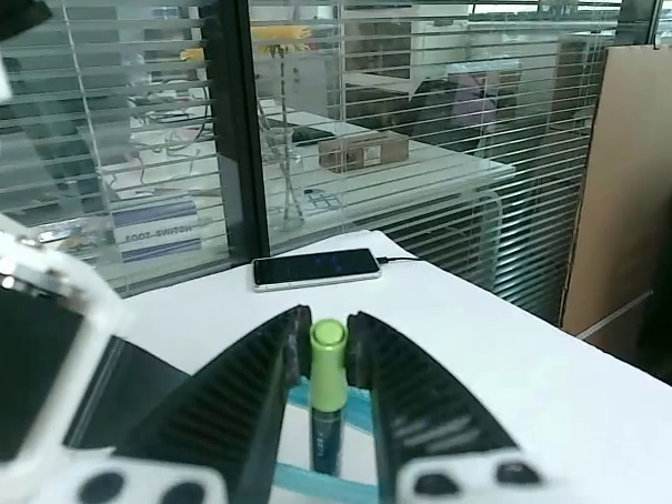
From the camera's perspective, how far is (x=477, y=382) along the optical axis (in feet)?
1.55

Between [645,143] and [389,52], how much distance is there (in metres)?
0.74

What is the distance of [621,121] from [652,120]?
0.440ft

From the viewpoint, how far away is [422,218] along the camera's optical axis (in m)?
0.92

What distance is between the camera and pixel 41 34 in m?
0.55

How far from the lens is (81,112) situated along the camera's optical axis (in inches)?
23.48

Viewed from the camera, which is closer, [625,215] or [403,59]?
[403,59]

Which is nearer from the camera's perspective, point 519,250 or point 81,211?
point 81,211

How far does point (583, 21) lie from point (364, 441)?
3.087 ft

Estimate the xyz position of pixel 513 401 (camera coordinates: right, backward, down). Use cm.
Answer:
(16.0, -44.8, 13.5)

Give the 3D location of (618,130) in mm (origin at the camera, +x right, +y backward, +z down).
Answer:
(606, -1057, -261)

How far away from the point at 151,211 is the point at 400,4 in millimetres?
473

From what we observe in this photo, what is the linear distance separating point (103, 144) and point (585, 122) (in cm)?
94.0

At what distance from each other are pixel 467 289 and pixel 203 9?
1.577 feet

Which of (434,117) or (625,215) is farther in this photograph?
(625,215)

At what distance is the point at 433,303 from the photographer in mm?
603

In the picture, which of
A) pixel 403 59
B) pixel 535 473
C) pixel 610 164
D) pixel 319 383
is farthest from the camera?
pixel 610 164

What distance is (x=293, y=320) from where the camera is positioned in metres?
0.12

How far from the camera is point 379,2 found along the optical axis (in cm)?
73.1

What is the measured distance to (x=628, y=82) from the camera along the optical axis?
101.9 centimetres

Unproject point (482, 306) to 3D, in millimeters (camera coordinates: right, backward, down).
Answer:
(175, -592, 66)

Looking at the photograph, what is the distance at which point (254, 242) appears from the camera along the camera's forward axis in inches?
28.94

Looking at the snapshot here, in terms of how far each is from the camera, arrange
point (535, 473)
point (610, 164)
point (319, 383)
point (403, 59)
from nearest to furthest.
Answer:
point (535, 473)
point (319, 383)
point (403, 59)
point (610, 164)
